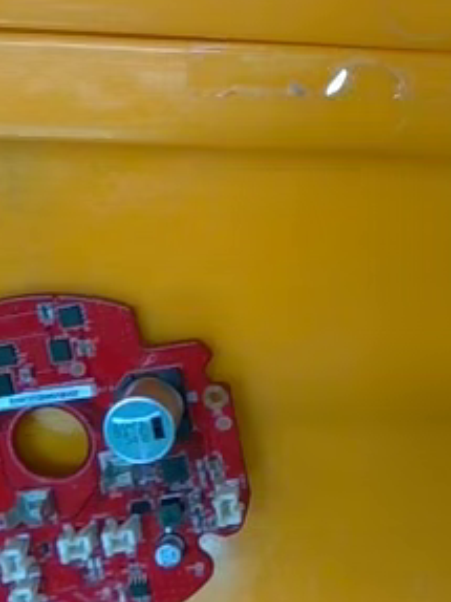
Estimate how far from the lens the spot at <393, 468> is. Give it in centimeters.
21.3 cm or so.
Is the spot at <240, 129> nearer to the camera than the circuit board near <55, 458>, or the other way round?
The nearer one is the spot at <240, 129>.
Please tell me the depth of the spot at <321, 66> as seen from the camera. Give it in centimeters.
11.4 cm.
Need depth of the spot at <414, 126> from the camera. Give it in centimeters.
Looks like 11.6 cm.
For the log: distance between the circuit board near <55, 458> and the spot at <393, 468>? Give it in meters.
Just about 0.086 m.
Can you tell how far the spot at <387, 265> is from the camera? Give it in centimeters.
Approximately 19.1 cm.
